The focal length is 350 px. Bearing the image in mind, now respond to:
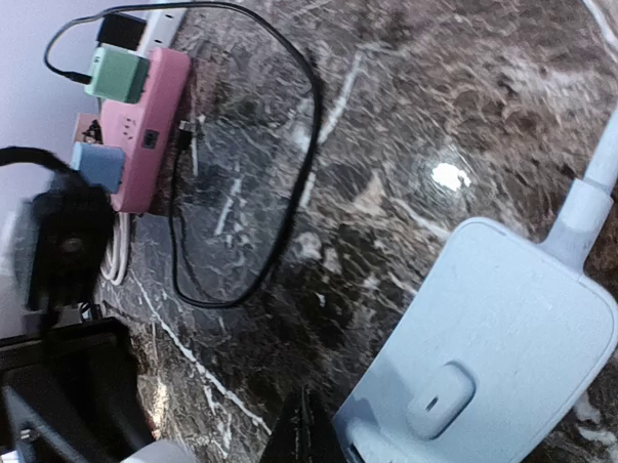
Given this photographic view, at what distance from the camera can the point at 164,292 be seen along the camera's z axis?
262mm

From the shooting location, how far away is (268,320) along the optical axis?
0.16 meters

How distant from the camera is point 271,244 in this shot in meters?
0.16

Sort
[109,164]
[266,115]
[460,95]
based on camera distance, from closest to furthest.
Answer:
[460,95] → [266,115] → [109,164]

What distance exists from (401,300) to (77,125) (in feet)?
1.42

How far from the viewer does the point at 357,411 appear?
82 millimetres

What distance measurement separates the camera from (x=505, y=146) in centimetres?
8.9

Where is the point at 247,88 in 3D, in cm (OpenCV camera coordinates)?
(-3.6, -8.3, 19.0)

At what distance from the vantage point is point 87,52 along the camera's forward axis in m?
0.44

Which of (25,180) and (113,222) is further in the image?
(25,180)

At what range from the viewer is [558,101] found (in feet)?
0.25

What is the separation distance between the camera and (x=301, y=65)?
14.9 centimetres

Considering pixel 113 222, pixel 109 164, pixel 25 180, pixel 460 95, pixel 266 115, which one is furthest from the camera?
pixel 25 180

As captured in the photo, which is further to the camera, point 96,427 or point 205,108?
point 205,108

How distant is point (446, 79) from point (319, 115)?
0.06m

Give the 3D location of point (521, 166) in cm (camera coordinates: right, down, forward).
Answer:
(6.0, -1.8, 8.5)

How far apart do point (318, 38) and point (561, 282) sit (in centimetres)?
14.6

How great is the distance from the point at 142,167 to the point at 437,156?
0.25m

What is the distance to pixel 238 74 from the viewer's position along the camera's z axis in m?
0.20

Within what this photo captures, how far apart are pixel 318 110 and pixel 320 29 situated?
0.148 ft

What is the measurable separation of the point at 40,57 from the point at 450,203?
0.61 metres

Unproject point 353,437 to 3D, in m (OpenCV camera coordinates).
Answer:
(0.012, 0.055, 0.082)

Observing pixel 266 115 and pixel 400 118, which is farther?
pixel 266 115
